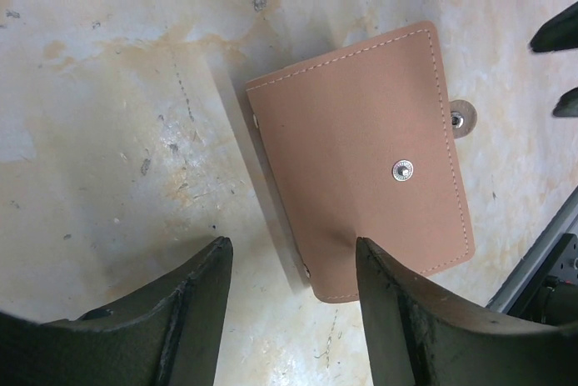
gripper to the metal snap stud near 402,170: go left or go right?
Right
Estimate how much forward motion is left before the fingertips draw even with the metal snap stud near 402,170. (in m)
Roughly 0.025m
